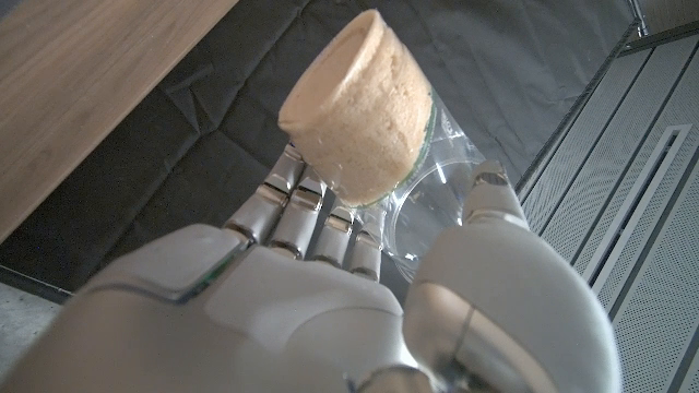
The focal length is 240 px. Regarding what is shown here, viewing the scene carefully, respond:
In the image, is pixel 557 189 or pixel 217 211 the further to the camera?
pixel 557 189

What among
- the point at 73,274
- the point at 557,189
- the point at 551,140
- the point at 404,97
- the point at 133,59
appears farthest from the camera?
the point at 557,189

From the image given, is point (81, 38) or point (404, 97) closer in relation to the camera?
point (404, 97)

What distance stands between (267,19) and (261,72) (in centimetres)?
9.3

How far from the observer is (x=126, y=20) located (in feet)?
0.916

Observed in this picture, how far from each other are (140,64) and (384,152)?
442 millimetres

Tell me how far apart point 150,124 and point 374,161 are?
0.527 meters

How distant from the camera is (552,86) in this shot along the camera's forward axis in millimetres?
776

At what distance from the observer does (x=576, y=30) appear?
76.9 centimetres

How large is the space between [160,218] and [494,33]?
91.3cm

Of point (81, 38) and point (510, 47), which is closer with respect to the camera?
point (81, 38)

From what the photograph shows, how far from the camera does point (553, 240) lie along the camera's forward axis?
1324 millimetres

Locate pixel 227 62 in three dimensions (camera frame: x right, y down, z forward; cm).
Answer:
(-24.2, -25.3, 46.6)

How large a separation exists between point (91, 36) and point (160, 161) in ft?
0.758

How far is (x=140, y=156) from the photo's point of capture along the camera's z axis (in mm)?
442

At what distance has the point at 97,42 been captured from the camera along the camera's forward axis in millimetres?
268

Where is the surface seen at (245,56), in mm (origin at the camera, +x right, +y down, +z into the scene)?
(-212, -269, 474)

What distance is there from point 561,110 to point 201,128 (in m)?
1.056

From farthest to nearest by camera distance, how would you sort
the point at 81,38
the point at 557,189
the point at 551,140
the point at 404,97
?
1. the point at 557,189
2. the point at 551,140
3. the point at 81,38
4. the point at 404,97

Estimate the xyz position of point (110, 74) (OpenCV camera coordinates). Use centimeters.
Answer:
(-31.7, -15.7, 31.7)

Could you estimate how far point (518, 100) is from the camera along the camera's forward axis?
2.422 ft

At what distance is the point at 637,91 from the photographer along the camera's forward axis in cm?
152.1

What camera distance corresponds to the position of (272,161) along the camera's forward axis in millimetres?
524
